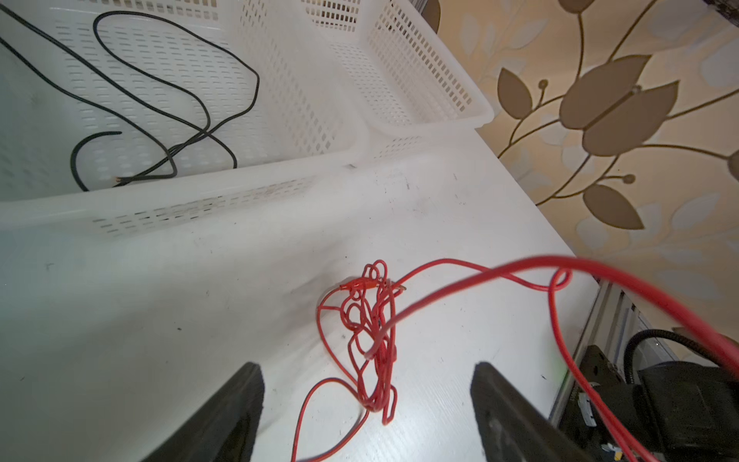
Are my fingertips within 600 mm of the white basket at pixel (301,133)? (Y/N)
Y.
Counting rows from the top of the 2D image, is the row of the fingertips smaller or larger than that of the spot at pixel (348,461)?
Smaller.
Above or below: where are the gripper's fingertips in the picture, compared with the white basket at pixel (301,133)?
Below.
